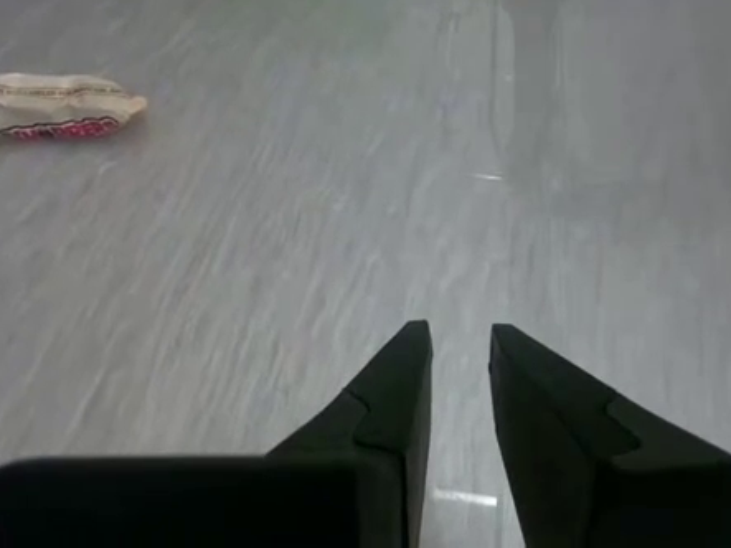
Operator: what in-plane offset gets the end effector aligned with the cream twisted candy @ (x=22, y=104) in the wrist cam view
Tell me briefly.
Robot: Roughly 7.0 inches left and 1.4 inches up.
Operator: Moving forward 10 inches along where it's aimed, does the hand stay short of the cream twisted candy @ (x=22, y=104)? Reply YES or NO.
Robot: NO
